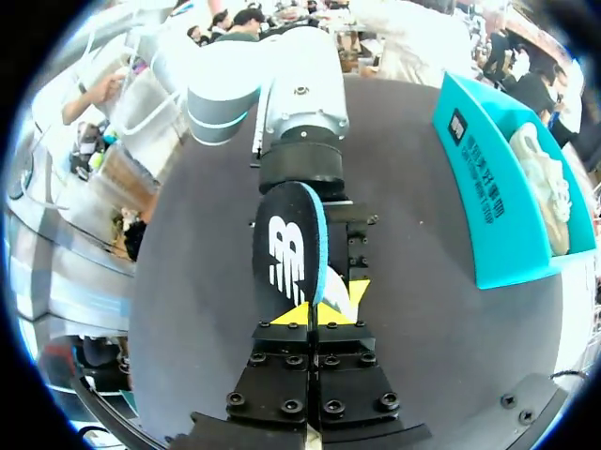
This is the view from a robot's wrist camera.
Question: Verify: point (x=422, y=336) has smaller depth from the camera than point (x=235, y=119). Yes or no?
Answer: Yes.

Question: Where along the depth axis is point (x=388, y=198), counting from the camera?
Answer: About 281 millimeters.

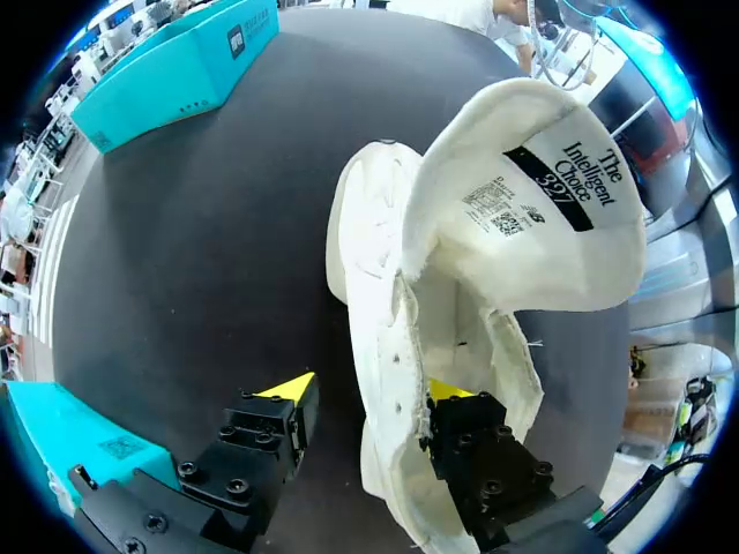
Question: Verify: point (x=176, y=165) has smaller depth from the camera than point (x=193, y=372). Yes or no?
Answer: No.

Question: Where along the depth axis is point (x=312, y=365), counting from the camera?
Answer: About 172 millimeters.

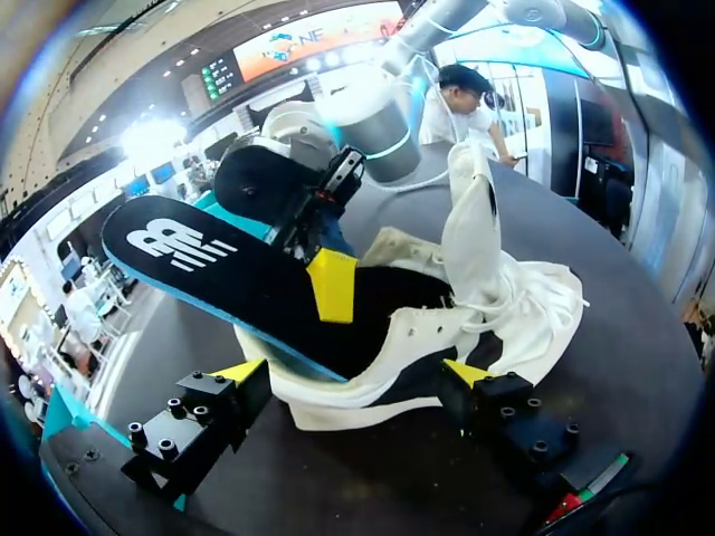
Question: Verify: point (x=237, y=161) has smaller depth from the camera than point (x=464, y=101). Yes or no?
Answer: Yes.

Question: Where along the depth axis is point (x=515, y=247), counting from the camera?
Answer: About 270 millimeters.

